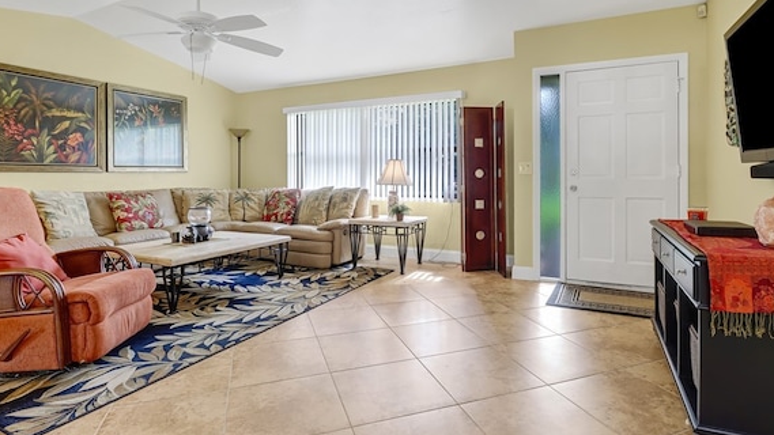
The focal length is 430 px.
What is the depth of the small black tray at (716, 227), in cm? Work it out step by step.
Opposite edges: (685, 227), (755, 230)
Physical size ≈ 32.6 cm
Apparent size = √((755 - 685)² + (230 - 227)²) = 70 px
Depth = focal length × physical size / apparent size = 430 × 32.6 / 70 = 200.3 cm
